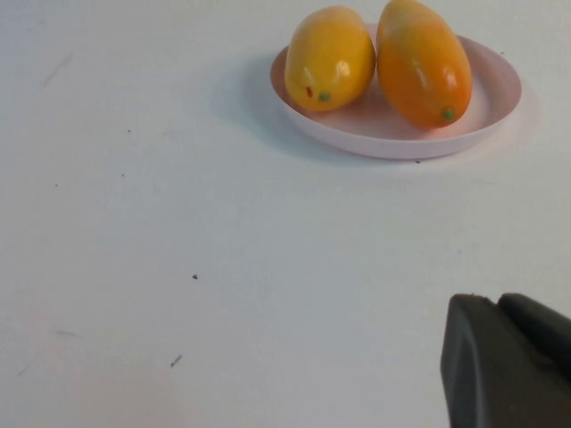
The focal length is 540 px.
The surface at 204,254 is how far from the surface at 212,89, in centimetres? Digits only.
18.4
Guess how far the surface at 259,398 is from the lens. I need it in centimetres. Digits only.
23.5
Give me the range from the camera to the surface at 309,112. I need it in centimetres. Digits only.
38.8
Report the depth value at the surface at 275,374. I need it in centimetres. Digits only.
24.3
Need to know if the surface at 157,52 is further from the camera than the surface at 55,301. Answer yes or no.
yes
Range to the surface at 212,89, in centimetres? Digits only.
43.3
